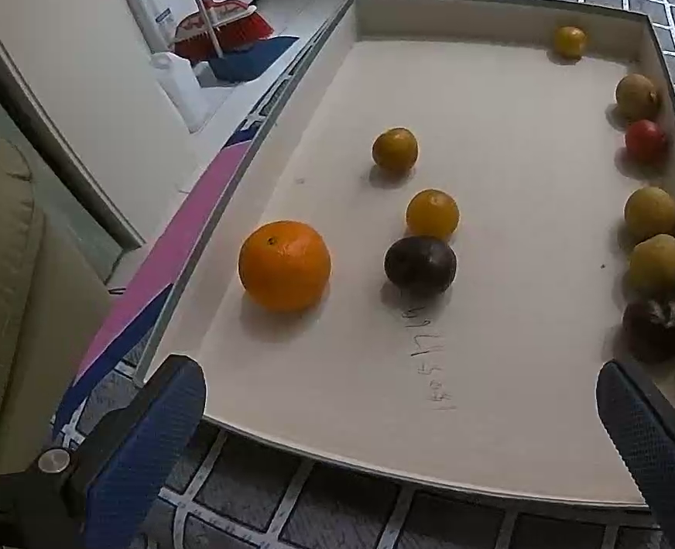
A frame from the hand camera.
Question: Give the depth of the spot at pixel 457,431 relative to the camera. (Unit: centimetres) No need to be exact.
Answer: 17

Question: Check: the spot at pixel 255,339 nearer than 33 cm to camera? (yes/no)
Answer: yes

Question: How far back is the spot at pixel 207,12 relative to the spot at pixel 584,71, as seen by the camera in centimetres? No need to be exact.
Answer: 84

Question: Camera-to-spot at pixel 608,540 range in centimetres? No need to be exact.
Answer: 13

